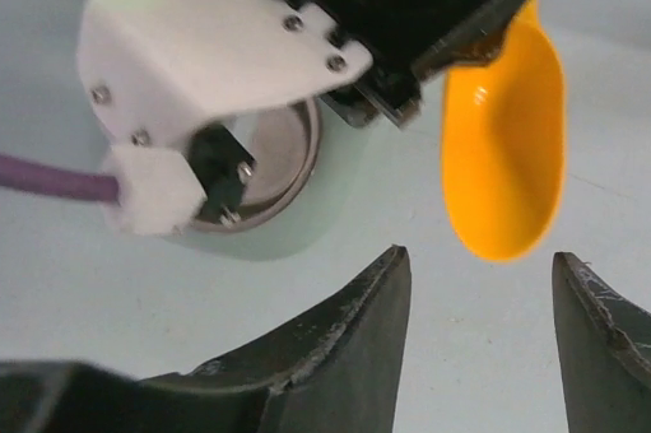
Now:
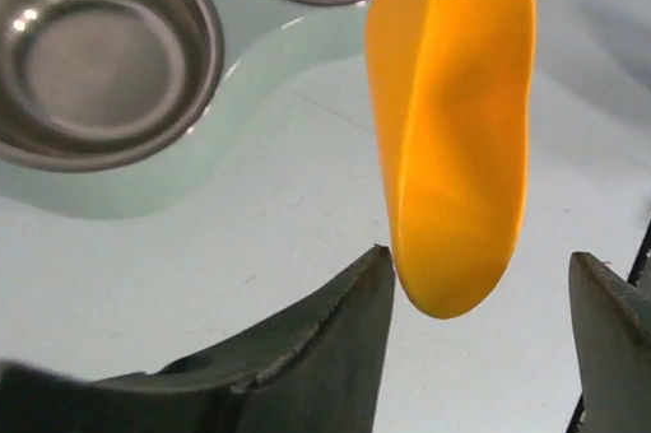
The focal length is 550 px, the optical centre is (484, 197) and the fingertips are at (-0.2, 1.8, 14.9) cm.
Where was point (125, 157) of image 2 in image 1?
[274, 208]
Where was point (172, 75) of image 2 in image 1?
[301, 135]
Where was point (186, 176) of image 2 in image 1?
[325, 212]
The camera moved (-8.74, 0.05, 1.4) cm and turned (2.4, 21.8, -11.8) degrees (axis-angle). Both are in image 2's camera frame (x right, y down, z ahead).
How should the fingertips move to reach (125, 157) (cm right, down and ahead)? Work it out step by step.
Match in image 1: (274, 208)
Lens distortion: small
With the camera's turn undone = (274, 208) rotated by (-2.4, -21.8, 11.8) degrees = (-21, 157)
Disparity in x = -21 − 125 = -146 px
Pixels from centre = -21 − 484 = -505 px
Depth = (focal length × move right − pixels from centre × move ahead) ÷ disparity = (550 × (-8.74) − (-505) × 1.4) ÷ (-146) = (-4807 − (-707)) ÷ (-146) = -4100 ÷ (-146) = 28.1 cm
Right of the camera ≈ -18.6 cm
Down from the camera ≈ -2.1 cm
From the fingertips = (right, down, depth) − fingertips = (-18.6, -2.1, 28.1) − (-0.2, 1.8, 14.9) = (-18.4, -3.9, 13.2) cm
If I closed now, would that point be between the fingertips? no
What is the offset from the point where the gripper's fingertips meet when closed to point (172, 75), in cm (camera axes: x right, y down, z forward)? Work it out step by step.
Match in image 1: (301, 135)
Lens distortion: small
With the camera's turn undone = (301, 135) rotated by (-2.4, -21.8, 11.8) degrees = (43, 77)
Disparity in x = 43 − 172 = -129 px
Pixels from centre = 43 − 484 = -441 px
Depth = (focal length × move right − pixels from centre × move ahead) ÷ disparity = (550 × (-8.74) − (-441) × 1.4) ÷ (-129) = (-4807 − (-617.4)) ÷ (-129) = -4189.6 ÷ (-129) = 32.5 cm
Right of the camera ≈ -18.6 cm
Down from the camera ≈ -7.3 cm
From the fingertips = (right, down, depth) − fingertips = (-18.6, -7.3, 32.5) − (-0.2, 1.8, 14.9) = (-18.4, -9.1, 17.6) cm
If I closed now, would that point be between the fingertips? no
